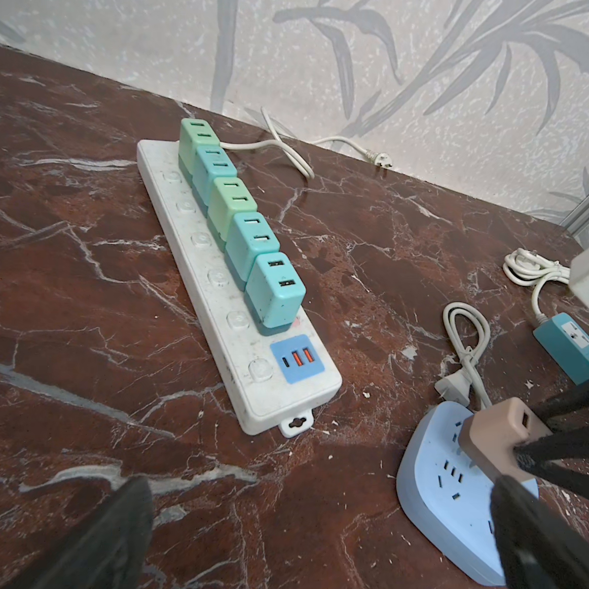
If the plug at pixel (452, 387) and the block at pixel (273, 288) swapped places, which way would the plug have to move across the image, left or right?
left

If you moved straight from the lens to each object at the same pace, which trip, to the white power strip at pixel (270, 402) or the teal power strip at pixel (581, 358), would be slower?
the teal power strip

To push the white power strip at pixel (270, 402) away from the plug, should I put my hand on the right or left side of the white power strip at pixel (270, 402), as seen from the camera?
right

Using pixel coordinates with the origin at the top-left corner, does the teal power strip at pixel (581, 358) have a larger x value than the white power strip at pixel (270, 402)?
yes

If you set aside whichever of the teal power strip at pixel (581, 358) and the white power strip at pixel (270, 402) is farther from the camera, is the teal power strip at pixel (581, 358) what remains?
no

If the arm slides the block at pixel (273, 288) to the left in the image, does that move it away from or toward the teal power strip at pixel (581, 358)?
away from

